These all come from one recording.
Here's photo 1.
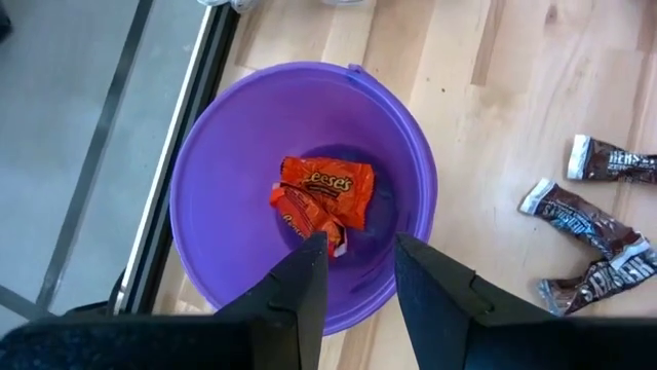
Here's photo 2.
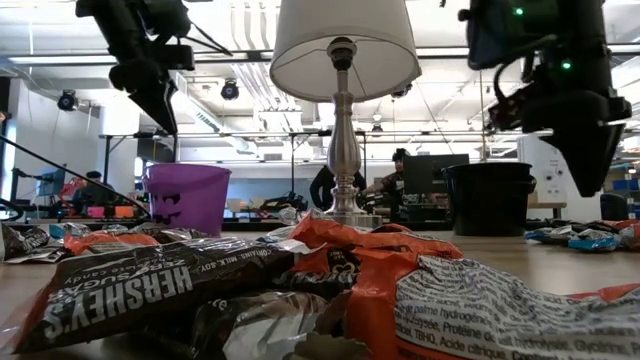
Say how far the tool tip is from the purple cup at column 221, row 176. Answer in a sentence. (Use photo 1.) The purple cup at column 221, row 176 sits 14.2 cm from the gripper's fingertips.
